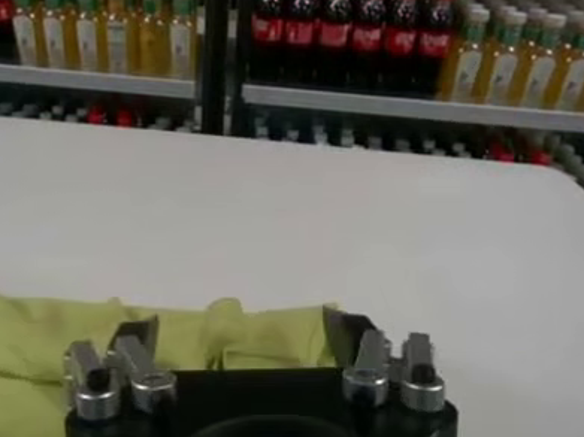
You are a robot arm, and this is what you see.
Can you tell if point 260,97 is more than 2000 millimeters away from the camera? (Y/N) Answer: N
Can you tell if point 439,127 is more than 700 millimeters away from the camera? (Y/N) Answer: Y
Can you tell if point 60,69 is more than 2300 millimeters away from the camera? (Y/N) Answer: N
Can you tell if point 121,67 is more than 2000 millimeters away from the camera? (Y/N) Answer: N
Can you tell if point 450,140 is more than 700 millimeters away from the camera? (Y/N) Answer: Y
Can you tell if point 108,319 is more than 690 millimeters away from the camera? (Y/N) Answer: N
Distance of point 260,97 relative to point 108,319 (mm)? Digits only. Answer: 844
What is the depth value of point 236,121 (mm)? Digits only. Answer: 1103
